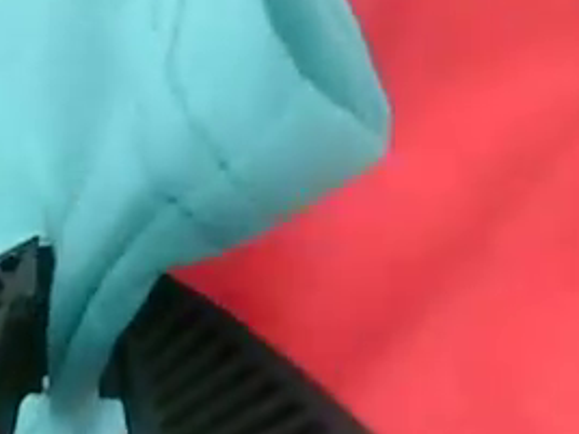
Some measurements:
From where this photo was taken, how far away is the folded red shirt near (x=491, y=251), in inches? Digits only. 8.1
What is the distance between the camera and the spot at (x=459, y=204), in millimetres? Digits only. 203
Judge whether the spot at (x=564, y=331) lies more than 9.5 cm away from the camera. yes
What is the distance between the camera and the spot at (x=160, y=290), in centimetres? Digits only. 12.3
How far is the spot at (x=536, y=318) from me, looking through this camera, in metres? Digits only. 0.209
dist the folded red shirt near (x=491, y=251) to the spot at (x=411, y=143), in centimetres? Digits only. 2.7
